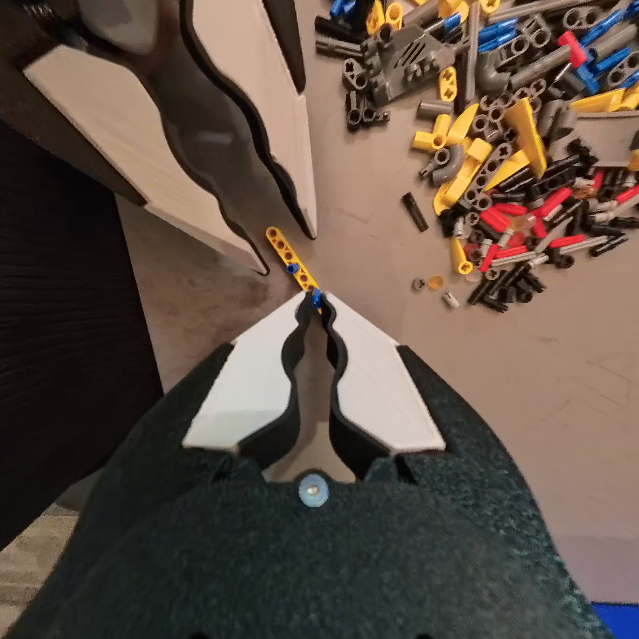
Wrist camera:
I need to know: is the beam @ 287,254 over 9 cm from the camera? yes
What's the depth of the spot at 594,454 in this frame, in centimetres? 18.3 cm, roughly.
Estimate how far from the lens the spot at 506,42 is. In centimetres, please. Roughly 12.7 cm.
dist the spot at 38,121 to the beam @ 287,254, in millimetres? About 108 mm apart.
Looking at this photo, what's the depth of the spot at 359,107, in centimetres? It's roughly 14.2 cm from the lens.
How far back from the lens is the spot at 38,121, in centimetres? 7.7 cm or so.
